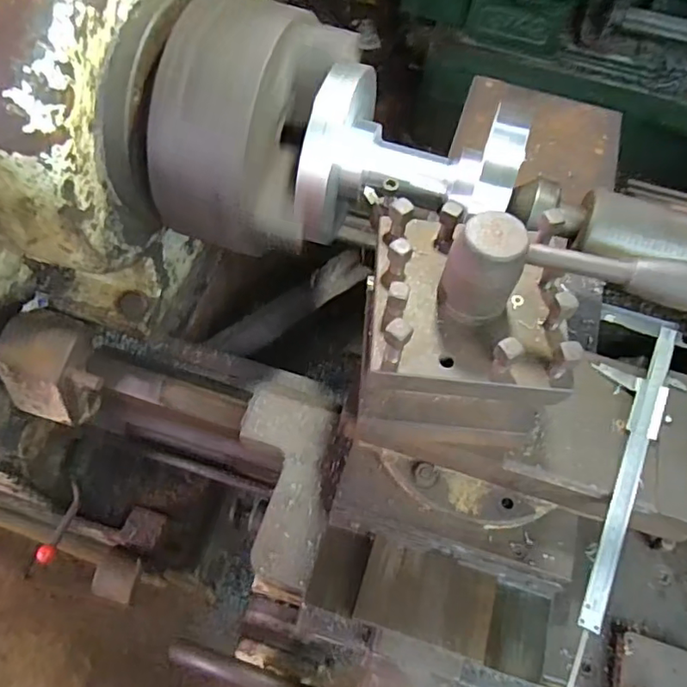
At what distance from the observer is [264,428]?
609mm

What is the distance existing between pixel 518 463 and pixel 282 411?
25.2 centimetres

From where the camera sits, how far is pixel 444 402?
1.507ft

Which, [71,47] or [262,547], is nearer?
[71,47]

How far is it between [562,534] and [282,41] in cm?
48.8

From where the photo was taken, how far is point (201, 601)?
4.281ft

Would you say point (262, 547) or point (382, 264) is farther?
point (262, 547)

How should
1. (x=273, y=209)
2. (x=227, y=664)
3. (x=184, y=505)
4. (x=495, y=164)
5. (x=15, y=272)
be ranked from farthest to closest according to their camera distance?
(x=184, y=505)
(x=15, y=272)
(x=227, y=664)
(x=273, y=209)
(x=495, y=164)

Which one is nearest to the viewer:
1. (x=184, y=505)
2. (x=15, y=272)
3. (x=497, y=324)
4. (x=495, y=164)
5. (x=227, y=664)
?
(x=497, y=324)

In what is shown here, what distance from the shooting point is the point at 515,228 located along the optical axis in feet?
1.188

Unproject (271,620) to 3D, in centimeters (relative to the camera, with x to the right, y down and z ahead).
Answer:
(-7.8, 30.0, 62.7)

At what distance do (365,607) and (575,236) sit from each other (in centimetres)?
38.2

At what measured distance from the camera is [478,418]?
1.488 ft

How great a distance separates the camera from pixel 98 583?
0.889 m

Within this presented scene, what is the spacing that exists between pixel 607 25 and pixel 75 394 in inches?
66.81

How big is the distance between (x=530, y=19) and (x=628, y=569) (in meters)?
1.554

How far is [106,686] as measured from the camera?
50.76 inches

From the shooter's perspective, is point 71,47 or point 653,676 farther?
point 653,676

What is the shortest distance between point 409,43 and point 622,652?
1.926 meters

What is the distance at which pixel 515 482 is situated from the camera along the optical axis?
49.4cm

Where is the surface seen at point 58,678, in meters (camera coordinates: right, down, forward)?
(-0.627, 0.739, 1.282)

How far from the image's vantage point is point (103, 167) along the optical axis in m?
0.508

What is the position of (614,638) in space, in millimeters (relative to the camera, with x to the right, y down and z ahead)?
(246, 268, 522)
